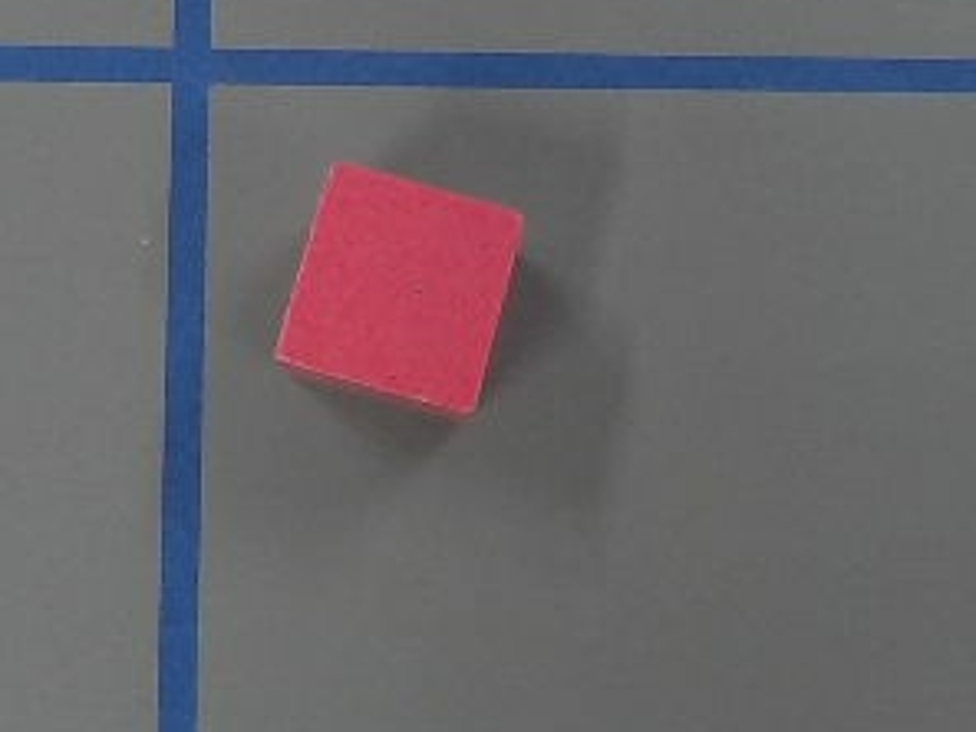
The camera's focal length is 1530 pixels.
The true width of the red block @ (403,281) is 4.9 cm.
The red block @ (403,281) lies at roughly 36.8 cm from the camera.
